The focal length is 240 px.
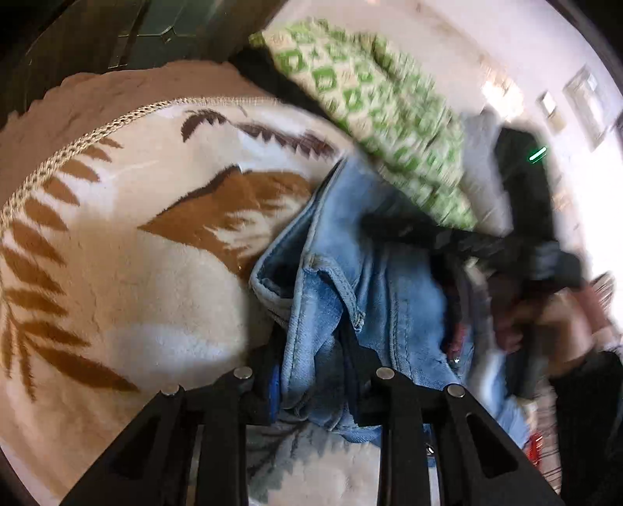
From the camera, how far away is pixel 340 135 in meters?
0.346

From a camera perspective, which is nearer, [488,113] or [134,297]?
[134,297]

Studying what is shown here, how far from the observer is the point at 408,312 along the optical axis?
13.5 cm

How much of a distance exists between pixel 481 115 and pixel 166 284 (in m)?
0.872

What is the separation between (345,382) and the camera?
88 mm

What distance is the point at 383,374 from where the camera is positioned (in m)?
0.076

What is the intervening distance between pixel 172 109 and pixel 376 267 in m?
0.199

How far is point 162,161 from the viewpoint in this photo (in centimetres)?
11.5

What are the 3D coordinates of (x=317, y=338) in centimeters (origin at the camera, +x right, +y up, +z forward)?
(0.3, -3.0, 9.8)

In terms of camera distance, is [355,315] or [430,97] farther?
[430,97]

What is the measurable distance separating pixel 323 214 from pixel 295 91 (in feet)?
0.995

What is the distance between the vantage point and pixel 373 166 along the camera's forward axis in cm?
36.6

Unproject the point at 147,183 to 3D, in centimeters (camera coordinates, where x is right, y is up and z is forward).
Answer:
(-8.8, 4.5, 10.3)

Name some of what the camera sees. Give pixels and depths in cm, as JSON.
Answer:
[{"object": "green-and-cream patterned pillow", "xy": [369, 105], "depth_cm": 32.3}]

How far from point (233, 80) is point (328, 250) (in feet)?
1.011

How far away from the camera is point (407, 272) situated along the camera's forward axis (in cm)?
15.3

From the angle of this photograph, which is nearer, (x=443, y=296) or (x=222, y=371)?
(x=222, y=371)

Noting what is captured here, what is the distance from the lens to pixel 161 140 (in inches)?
4.74
